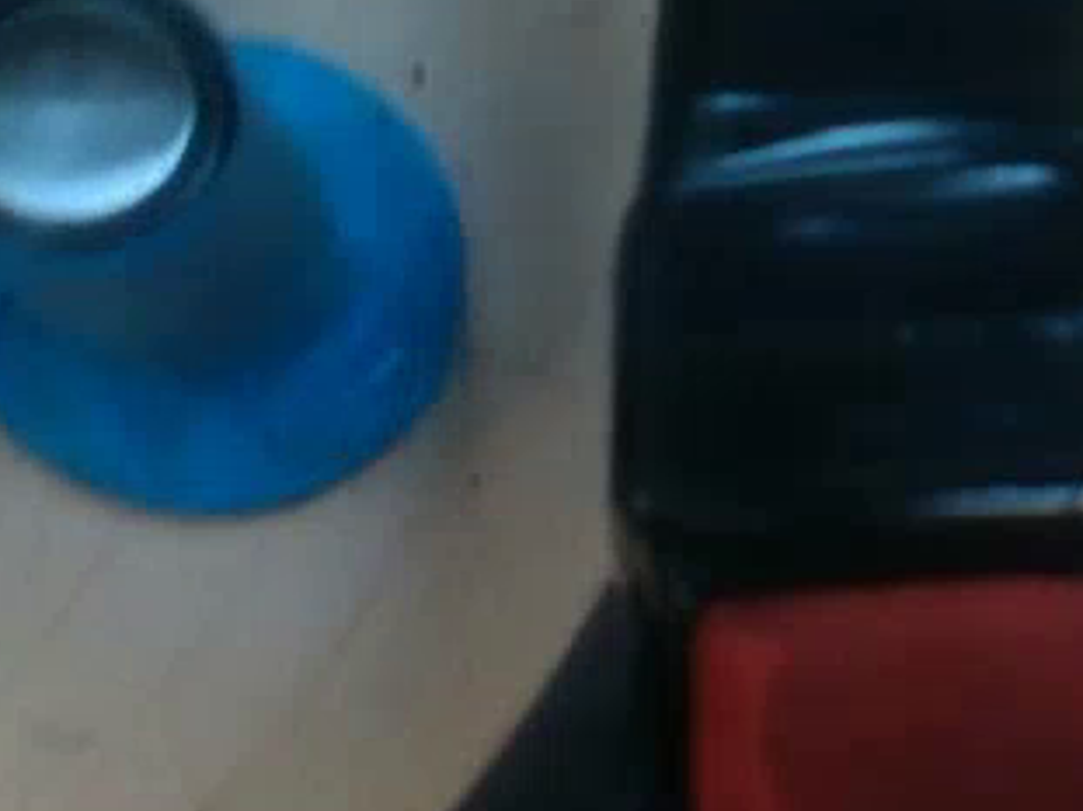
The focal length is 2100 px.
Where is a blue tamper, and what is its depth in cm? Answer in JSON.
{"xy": [168, 252], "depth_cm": 16.7}
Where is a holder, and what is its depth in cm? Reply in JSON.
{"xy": [224, 297], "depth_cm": 18.5}
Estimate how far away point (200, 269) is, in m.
0.175
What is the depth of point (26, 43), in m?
0.164
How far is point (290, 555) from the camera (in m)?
0.224
